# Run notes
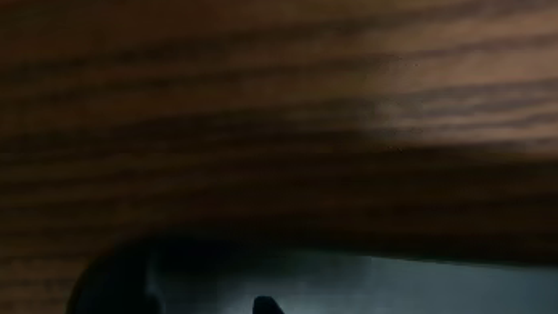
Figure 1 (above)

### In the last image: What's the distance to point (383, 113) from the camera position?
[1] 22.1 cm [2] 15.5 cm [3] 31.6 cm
2

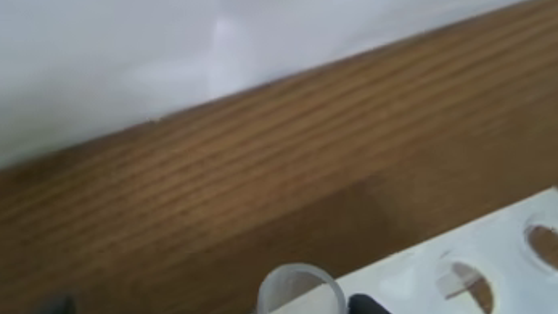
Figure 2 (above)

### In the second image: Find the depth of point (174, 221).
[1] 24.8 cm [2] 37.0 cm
1

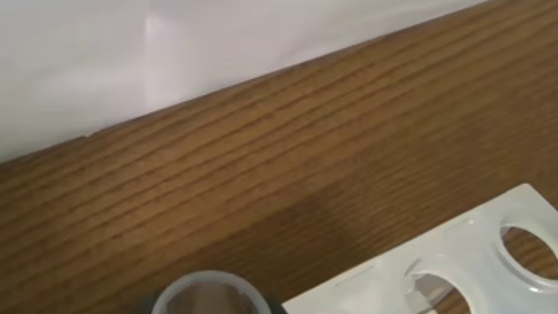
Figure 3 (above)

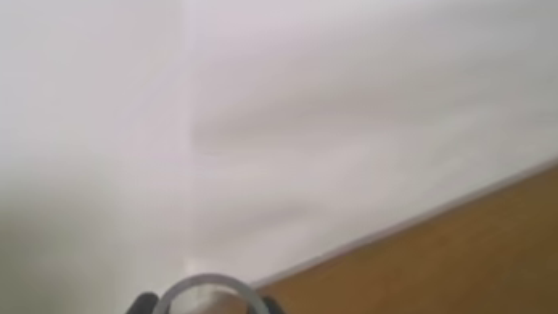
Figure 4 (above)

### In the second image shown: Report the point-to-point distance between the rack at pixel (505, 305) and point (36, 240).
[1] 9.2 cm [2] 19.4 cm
2

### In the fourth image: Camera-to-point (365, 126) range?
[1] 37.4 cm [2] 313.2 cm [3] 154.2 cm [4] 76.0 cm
1

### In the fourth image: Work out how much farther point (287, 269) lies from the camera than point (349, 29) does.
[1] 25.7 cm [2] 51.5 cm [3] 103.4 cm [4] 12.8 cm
4

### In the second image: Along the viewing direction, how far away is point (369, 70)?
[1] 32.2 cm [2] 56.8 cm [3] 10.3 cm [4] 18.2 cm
1

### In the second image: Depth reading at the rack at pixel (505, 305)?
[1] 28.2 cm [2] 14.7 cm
2

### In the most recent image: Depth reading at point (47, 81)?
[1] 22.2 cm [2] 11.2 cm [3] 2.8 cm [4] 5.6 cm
1

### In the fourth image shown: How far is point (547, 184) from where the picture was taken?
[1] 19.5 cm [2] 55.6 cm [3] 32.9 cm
2

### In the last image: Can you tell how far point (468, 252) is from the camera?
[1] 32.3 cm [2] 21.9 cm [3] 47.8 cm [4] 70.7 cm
3

